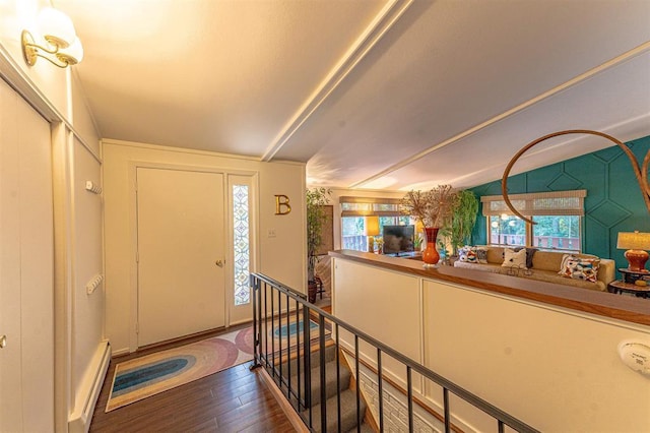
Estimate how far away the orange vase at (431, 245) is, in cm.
202.1
